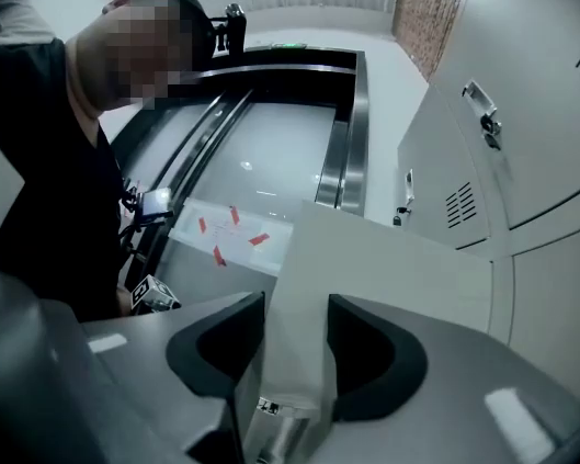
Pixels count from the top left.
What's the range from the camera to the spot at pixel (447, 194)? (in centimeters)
22.2 centimeters
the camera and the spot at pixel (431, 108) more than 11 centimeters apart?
yes
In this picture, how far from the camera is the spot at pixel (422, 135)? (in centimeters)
31.8 centimeters
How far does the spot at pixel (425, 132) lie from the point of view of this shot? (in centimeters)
30.2 centimeters
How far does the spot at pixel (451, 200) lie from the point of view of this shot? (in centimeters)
21.3 centimeters
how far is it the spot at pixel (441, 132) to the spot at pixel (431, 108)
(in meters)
0.101 meters
